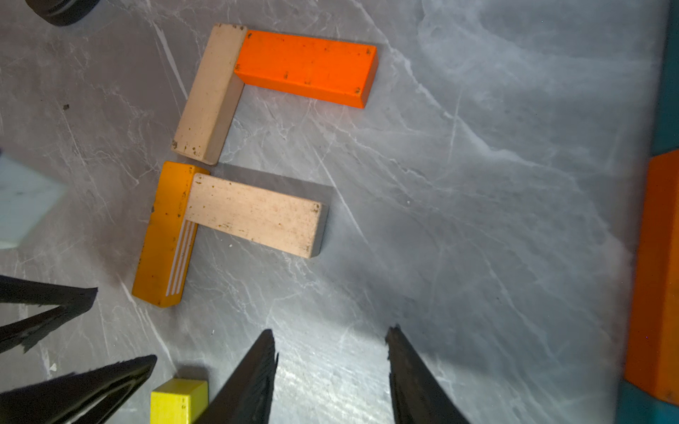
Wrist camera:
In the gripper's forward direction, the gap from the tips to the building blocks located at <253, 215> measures 5.9 cm.
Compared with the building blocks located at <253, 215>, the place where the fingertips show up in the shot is lower.
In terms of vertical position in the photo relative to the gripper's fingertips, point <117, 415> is further down.
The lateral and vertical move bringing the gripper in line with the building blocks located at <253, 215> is 4.7 cm left and 2.2 cm up.
